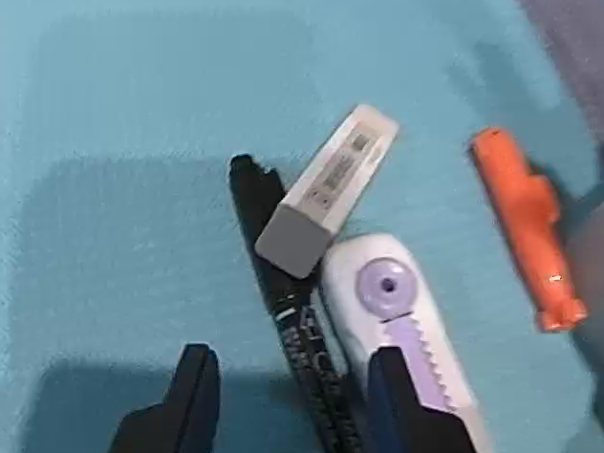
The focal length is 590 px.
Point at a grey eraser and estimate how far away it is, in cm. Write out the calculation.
Location: (324, 195)
Opposite edges: (302, 172), (355, 207)
Apparent size = √((355 - 302)² + (207 - 172)²) = 64 px
Real size ≈ 1.7 cm
Depth = focal length · real size / apparent size = 590 · 1.7 / 64 = 15.7 cm
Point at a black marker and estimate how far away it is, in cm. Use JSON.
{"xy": [300, 345], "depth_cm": 14.2}
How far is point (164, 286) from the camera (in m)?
0.151
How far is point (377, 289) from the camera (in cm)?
14.3
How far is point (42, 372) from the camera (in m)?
0.135
